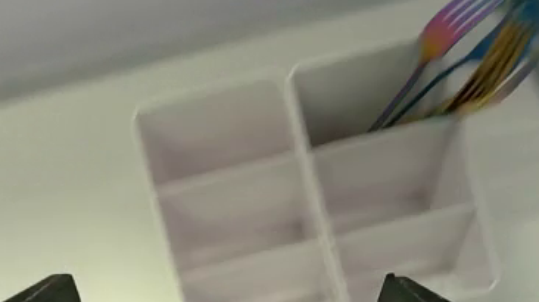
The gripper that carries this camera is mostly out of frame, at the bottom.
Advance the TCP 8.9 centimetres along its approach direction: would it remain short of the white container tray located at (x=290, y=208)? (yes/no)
Yes.

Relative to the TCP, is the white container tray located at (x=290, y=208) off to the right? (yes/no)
Yes.

